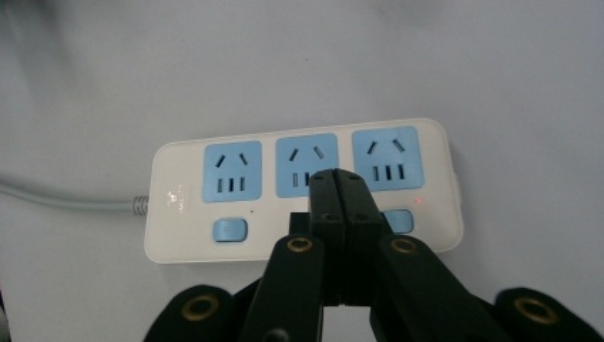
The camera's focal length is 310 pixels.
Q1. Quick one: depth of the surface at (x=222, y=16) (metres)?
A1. 0.247 m

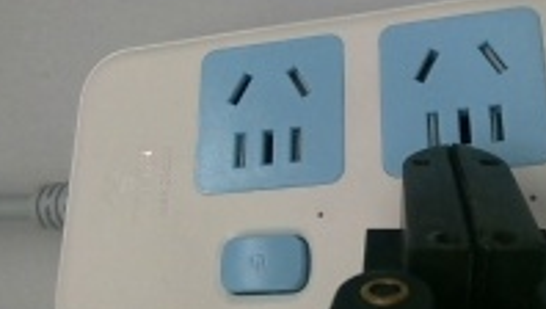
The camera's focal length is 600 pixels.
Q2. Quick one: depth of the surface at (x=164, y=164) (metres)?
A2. 0.141 m

